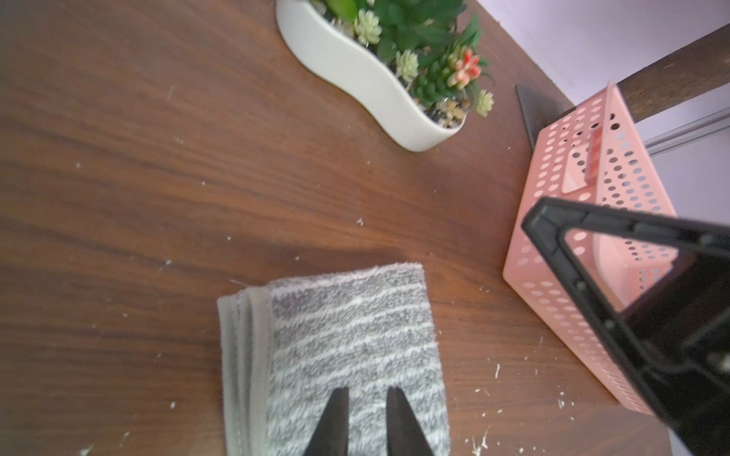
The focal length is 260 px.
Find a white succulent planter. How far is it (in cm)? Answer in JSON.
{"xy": [325, 51], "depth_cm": 17.2}
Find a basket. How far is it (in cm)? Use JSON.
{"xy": [591, 162], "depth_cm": 23.5}
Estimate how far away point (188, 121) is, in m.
0.148
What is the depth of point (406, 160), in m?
0.224
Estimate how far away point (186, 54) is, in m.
0.155
